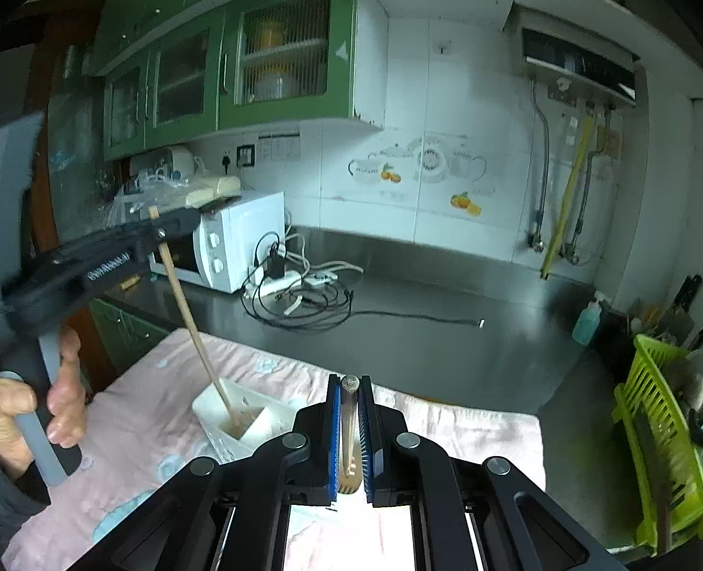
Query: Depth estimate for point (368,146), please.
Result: The camera is 860mm from point (368,146).
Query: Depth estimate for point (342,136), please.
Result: The camera is 868mm from point (342,136).
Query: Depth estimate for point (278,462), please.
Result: The camera is 65mm from point (278,462).
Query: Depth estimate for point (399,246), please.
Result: The camera is 950mm from point (399,246).
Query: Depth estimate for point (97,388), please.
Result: The camera is 1060mm from point (97,388).
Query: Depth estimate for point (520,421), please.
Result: The camera is 415mm from point (520,421).
